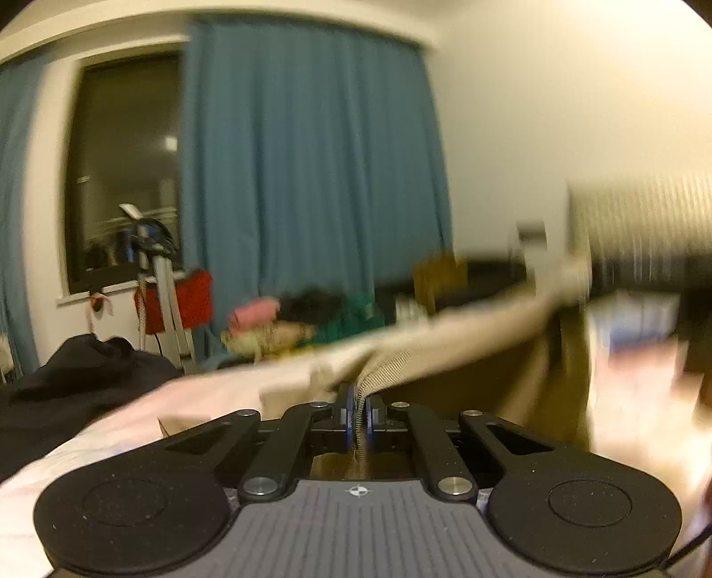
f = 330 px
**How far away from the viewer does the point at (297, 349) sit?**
1.31 m

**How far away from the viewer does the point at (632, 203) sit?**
1.12 m

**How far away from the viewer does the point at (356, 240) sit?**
1.92 m

